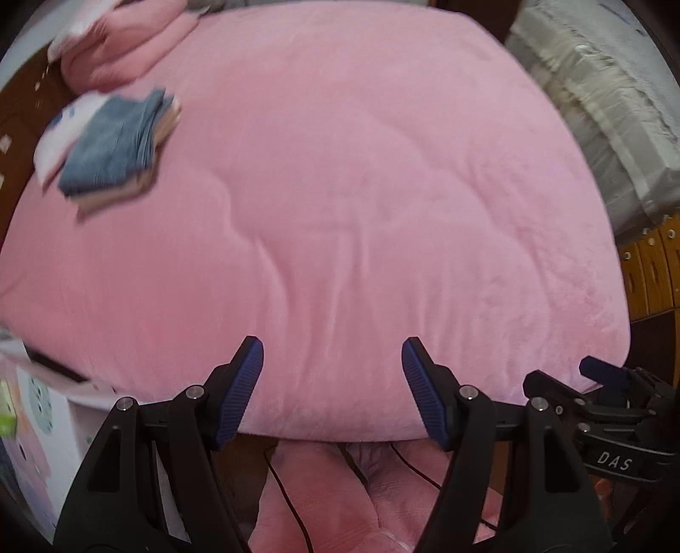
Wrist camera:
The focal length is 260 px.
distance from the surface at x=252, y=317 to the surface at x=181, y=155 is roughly 43.7 centimeters
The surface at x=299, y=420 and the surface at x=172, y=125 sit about 76.4 centimeters from each other.
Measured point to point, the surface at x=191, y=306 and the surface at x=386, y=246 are 34.7 centimeters apart.
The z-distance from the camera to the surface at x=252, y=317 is 39.2 centimeters.
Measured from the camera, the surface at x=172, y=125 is 52.8 centimeters away.
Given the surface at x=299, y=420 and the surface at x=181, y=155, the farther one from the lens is the surface at x=181, y=155.
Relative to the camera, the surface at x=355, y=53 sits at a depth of 59.9 centimeters.
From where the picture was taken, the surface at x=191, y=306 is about 40.1 centimeters away.
